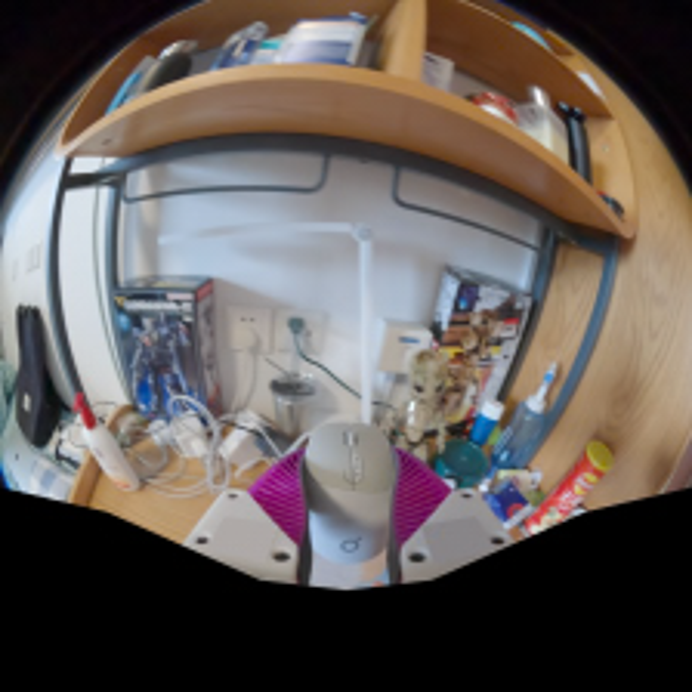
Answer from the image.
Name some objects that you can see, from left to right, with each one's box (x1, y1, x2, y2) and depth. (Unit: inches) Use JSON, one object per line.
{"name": "model kit box", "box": [114, 275, 222, 420], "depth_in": 16.6}
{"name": "white power adapter", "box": [170, 414, 210, 457], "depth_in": 18.1}
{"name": "white power adapter", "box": [219, 429, 260, 466], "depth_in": 17.5}
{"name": "model kit box", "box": [432, 266, 531, 423], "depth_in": 19.7}
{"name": "blue bottle with white cap", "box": [491, 365, 556, 476], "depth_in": 20.9}

